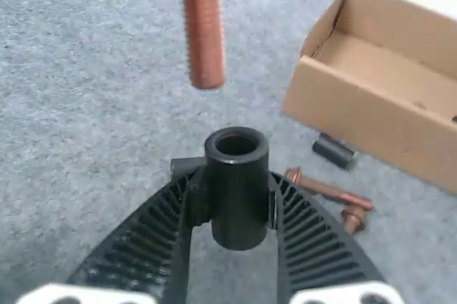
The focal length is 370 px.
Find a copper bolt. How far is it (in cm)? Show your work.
Pixel: (347, 199)
Endpoints: (285, 171), (371, 209)
Span in the image = √((371 - 285)² + (209 - 171)²) = 94 px
Physical span ≈ 7.6 cm
Depth = focal length · physical span / span in the image = 370 · 7.6 / 94 = 29.9 cm
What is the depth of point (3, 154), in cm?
27.5
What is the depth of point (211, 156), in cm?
11.0
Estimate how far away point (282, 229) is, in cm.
9.8
